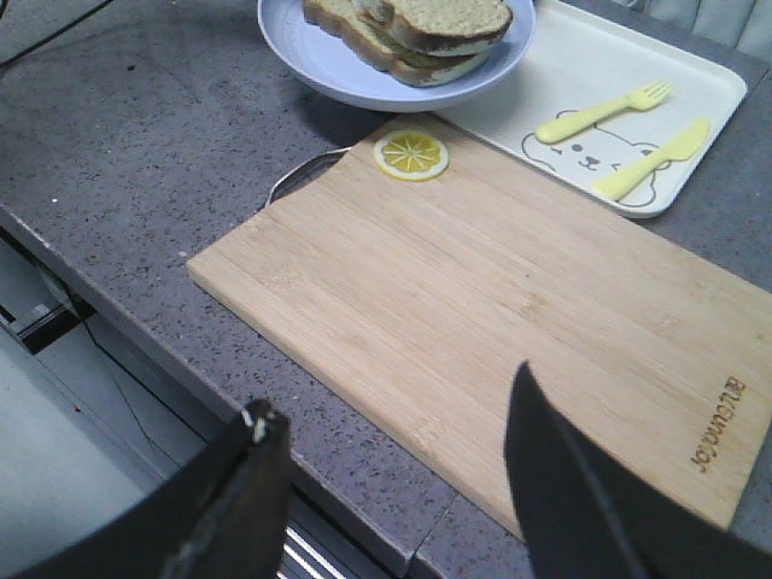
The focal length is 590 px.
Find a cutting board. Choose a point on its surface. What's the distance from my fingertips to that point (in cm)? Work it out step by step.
Where the fingertips would meet: at (397, 438), depth ~ 11.7 cm
Cutting board: at (507, 314), depth ~ 37.0 cm
Forward = object depth - fingertip depth = 37.0 - 11.7 = 25.3 cm
Right of the fingertips ~ 7.5 cm
Down from the fingertips ~ -0.8 cm
Straight-line distance = sqrt(forward**2 + right**2 + down**2) = sqrt(25.3**2 + 7.5**2 + (-0.8)**2) = 26.4 cm
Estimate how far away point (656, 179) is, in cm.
48.6
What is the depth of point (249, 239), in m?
0.39
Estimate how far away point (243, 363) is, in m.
0.35
